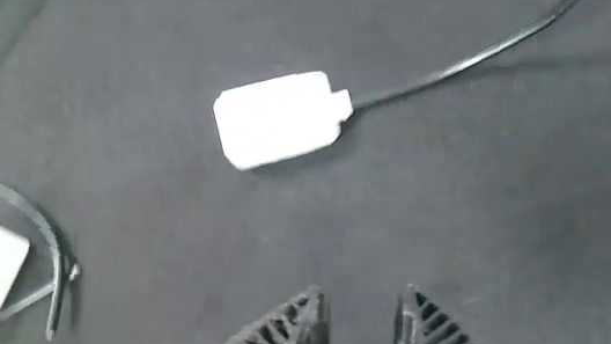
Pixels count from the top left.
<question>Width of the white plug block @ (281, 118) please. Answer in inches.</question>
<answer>roughly 1.3 inches</answer>
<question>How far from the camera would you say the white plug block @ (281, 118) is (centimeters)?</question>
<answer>roughly 22.4 centimeters</answer>
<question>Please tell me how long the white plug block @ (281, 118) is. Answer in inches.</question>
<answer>roughly 2.3 inches</answer>
